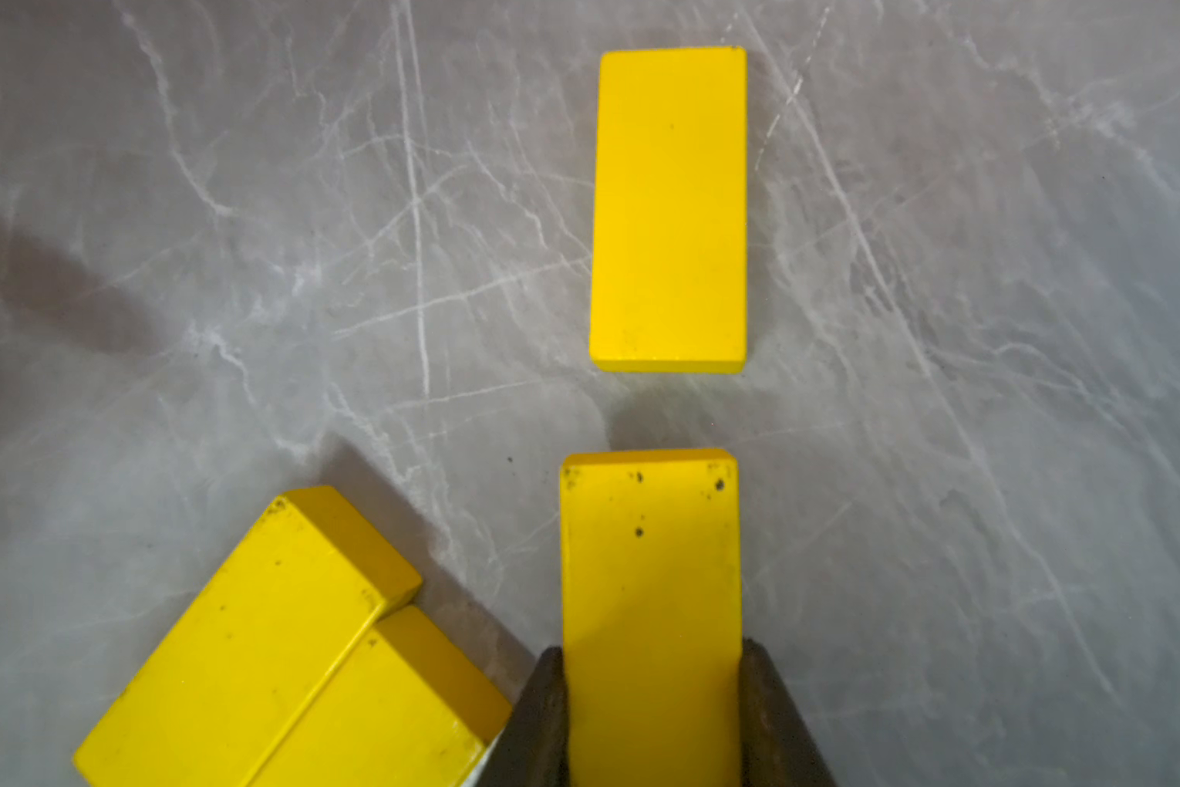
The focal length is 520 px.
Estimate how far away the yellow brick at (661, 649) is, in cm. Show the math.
Actual span ~ 3.1 cm
Edge pixels: (563, 652), (742, 647)
Span in pixels = sqrt((742 - 563)**2 + (652 - 647)**2) = 179 px
Depth = focal length * actual span / span in pixels = 520 * 3.1 / 179 = 9.0 cm
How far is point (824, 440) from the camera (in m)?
0.11
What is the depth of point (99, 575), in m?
0.12
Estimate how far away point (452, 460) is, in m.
0.12
